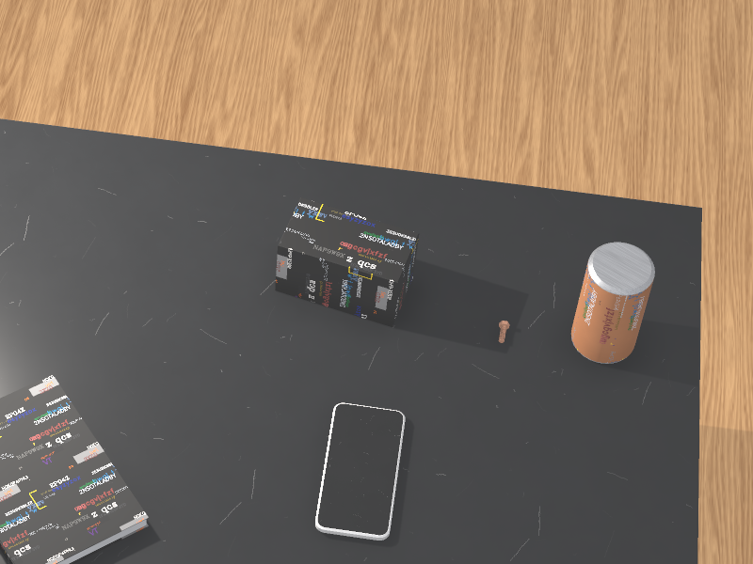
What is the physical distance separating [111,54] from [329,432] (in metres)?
1.495

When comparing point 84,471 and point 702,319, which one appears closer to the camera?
point 84,471

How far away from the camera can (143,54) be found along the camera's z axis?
344.1 centimetres

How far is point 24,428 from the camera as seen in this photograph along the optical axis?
6.721 ft

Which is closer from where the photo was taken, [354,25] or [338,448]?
[338,448]

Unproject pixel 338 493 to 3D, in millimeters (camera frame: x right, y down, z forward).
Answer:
(-36, 202, 2038)

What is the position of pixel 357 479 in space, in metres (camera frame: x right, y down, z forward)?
(-0.018, 0.190, 2.049)

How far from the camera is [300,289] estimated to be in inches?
85.66

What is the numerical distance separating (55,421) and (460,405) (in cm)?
39.8

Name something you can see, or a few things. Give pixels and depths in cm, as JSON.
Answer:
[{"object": "phone", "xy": [360, 472], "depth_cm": 205.5}]

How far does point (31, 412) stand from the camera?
2.060 meters

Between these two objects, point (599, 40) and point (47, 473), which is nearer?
point (47, 473)

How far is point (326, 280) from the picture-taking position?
215.1cm

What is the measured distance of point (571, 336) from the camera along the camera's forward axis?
85.64 inches

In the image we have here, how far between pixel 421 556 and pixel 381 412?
6.38 inches

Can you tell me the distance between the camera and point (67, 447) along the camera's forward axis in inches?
80.25

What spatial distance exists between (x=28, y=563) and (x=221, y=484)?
201 mm

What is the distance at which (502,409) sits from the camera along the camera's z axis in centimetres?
212.2
